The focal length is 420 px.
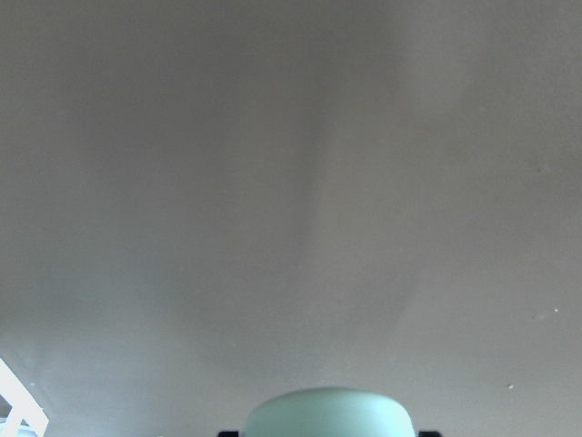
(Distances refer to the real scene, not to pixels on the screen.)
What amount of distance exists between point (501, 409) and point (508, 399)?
0.062 feet

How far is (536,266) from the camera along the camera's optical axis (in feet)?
0.591

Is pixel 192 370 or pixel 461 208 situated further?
pixel 192 370

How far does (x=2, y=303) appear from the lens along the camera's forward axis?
22.1 cm

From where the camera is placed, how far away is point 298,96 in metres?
0.127

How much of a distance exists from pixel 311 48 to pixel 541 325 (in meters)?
0.187

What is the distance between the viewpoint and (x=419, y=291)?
0.650 ft

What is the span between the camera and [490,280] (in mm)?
189

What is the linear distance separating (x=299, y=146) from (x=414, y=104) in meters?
0.038

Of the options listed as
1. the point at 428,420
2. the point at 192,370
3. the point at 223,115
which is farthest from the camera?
the point at 428,420

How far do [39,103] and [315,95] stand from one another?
0.086 metres

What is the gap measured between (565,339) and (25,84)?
26.9cm

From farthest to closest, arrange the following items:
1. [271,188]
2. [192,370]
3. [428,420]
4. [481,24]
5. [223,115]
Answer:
[428,420]
[192,370]
[271,188]
[223,115]
[481,24]

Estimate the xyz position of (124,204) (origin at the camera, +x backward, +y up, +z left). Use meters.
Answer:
(-0.163, 0.005, 0.065)

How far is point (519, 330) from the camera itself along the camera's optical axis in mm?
220

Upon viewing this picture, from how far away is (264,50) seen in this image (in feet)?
0.383

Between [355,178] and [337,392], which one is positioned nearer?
[337,392]

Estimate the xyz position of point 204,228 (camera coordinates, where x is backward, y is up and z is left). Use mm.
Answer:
(-172, -5, 36)

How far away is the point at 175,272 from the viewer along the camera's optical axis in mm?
195

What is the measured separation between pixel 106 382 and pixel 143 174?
0.675ft

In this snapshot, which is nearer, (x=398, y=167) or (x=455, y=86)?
(x=455, y=86)

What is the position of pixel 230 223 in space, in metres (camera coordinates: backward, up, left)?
(-0.169, -0.003, 0.025)

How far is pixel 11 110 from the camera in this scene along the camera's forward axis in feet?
0.441
